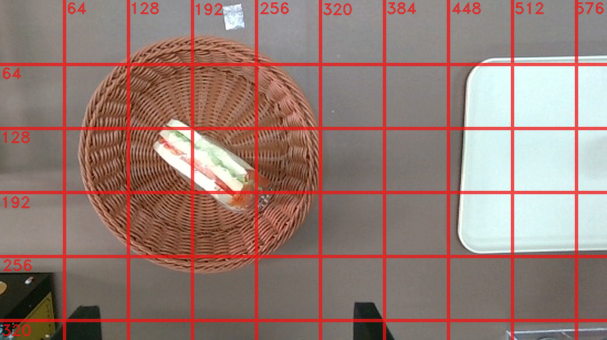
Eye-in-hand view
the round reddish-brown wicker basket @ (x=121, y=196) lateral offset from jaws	Left 163 mm.
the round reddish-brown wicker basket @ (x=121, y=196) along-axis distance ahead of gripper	390 mm.
